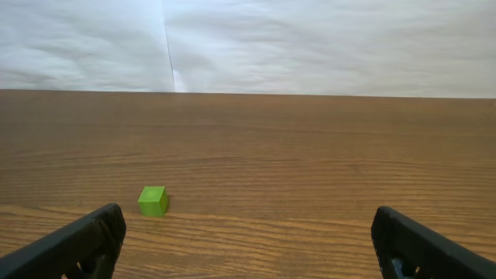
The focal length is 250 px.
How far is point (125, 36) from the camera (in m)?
0.58
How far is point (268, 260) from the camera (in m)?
0.27
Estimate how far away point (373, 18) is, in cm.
52.5
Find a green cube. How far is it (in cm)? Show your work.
Pixel: (152, 201)
Edge pixels: (138, 201), (167, 201)
Apparent span = 167 - 138 = 29 px
Physical span ≈ 3.5 cm
Depth = focal length × physical span / apparent span = 250 × 3.5 / 29 = 30.2 cm
